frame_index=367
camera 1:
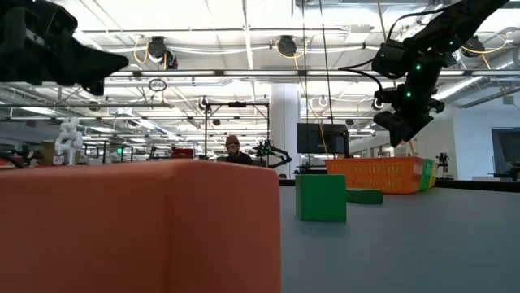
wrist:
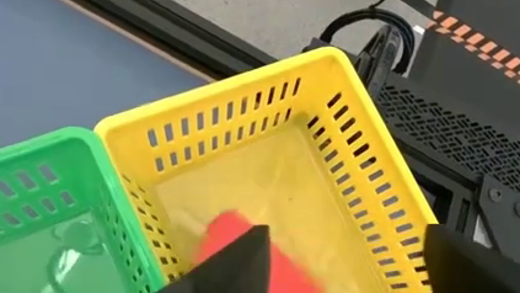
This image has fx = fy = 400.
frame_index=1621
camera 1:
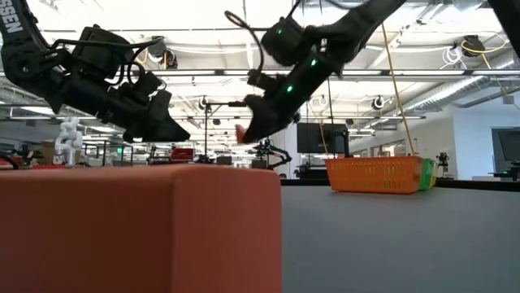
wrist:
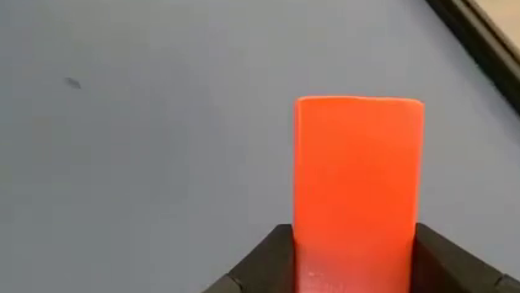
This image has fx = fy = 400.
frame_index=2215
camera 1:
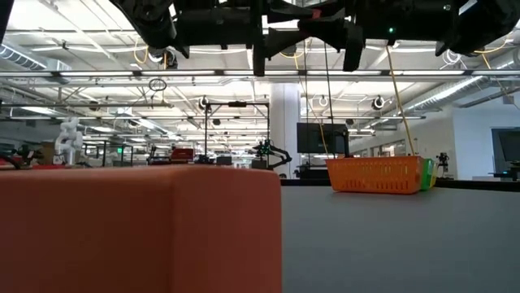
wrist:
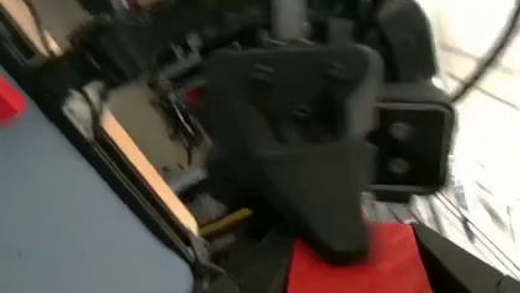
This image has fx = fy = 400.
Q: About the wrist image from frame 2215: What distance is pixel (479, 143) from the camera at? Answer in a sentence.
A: Relative to the camera, pixel (479, 143) sits at a depth of 3753 millimetres.
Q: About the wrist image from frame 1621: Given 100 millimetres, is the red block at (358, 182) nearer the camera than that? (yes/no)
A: Yes.
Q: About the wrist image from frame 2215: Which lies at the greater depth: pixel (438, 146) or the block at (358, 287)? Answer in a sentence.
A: Between pixel (438, 146) and the block at (358, 287), the more distant from the lens is pixel (438, 146).
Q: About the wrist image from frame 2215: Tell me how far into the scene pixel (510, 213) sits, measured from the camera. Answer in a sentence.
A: Pixel (510, 213) has a depth from the camera of 3580 millimetres.
